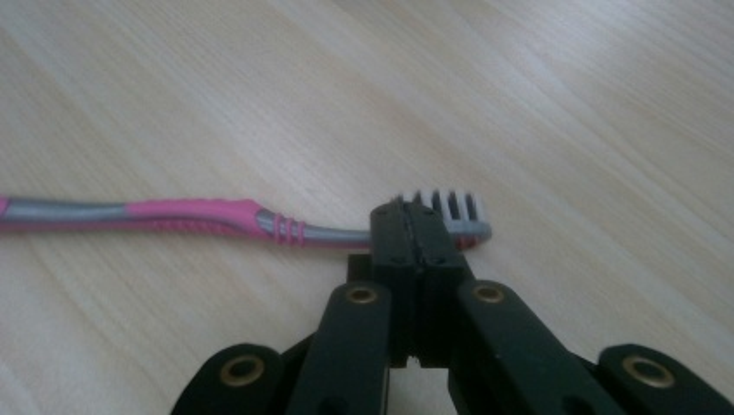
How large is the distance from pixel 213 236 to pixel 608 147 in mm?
147

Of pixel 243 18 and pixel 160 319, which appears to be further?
pixel 243 18

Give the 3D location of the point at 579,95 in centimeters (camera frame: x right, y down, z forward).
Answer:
(8.6, -4.5, 15.2)

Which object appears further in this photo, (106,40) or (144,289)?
(106,40)

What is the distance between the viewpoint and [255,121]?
0.14 metres

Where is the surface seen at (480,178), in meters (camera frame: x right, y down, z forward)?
(0.041, -0.010, 0.134)

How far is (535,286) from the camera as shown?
121 millimetres

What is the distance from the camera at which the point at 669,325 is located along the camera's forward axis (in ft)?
0.39

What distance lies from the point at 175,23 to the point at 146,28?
0.036 feet

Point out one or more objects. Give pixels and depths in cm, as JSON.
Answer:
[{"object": "toothbrush", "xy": [215, 217], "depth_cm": 11.7}]

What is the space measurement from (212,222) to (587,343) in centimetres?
12.2

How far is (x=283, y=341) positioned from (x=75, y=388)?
0.183 ft

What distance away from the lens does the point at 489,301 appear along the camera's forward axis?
0.222 feet

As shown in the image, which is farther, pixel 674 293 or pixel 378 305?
pixel 674 293

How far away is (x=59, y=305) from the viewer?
0.353ft

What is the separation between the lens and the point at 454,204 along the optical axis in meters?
0.13

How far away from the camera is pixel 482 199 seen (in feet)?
0.43

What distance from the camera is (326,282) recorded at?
4.58 inches
